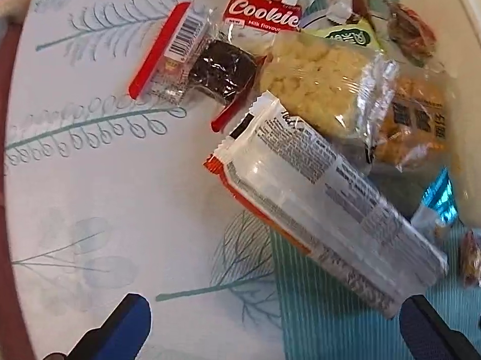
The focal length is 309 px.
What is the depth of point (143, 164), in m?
0.201
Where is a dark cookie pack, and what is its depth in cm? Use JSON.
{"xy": [204, 69], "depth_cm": 19.3}
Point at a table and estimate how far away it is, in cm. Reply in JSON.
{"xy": [114, 183], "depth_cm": 19.6}
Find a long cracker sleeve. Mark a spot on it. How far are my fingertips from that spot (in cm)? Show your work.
Where the fingertips would meet: at (271, 293), depth ≈ 13.1 cm
Long cracker sleeve: at (324, 203), depth ≈ 17.3 cm
Forward = object depth − fingertip depth = 17.3 − 13.1 = 4.2 cm
Right of the fingertips ≈ 3.0 cm
Down from the fingertips ≈ -4.0 cm
Total distance = √(forward² + right² + down²) = √(4.2² + 3.0² + (-4.0)²) = 6.5 cm
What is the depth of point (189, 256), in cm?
20.6
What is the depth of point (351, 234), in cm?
17.9
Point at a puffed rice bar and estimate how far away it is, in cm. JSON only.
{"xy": [324, 88], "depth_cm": 17.7}
